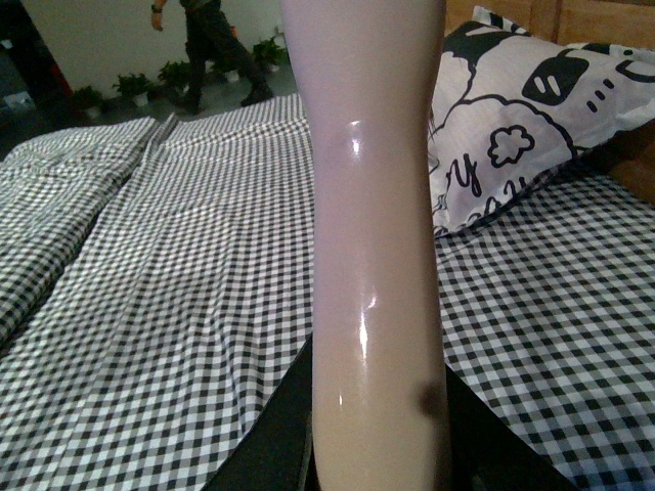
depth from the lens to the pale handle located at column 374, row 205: 77 millimeters
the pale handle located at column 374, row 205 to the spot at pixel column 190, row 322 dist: 602 millimeters
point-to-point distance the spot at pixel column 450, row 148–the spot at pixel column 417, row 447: 656 millimeters
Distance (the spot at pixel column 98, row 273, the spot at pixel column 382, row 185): 873 millimeters
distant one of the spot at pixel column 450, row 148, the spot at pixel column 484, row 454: the spot at pixel column 450, row 148
